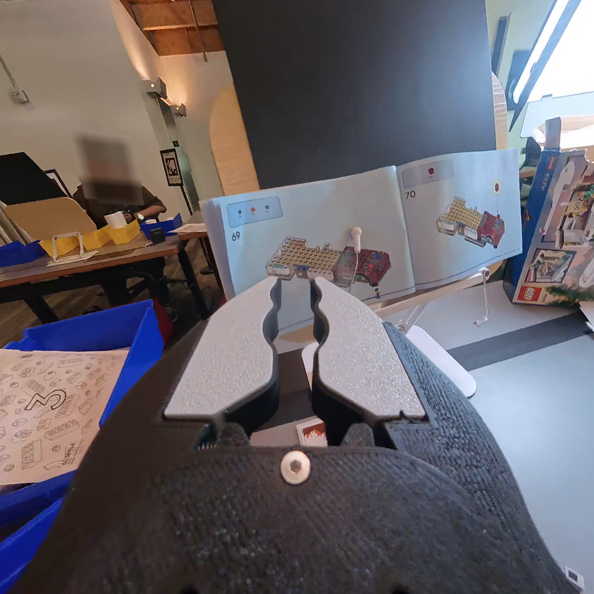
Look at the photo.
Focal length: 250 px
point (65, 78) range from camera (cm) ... 306.2
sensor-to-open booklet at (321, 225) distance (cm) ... 23.3
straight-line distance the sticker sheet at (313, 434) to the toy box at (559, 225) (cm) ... 51.3
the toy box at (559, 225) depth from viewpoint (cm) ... 41.0
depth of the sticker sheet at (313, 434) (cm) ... 31.5
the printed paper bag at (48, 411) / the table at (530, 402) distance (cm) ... 61.9
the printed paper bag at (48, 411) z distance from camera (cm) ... 32.3
